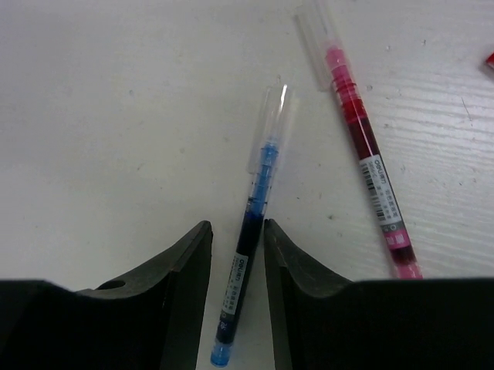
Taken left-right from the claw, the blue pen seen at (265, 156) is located 0.014 m to the right.
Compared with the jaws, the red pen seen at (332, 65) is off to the right.
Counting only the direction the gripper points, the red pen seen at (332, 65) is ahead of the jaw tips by 0.053 m.
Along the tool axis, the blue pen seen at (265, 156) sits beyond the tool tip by 0.028 m.
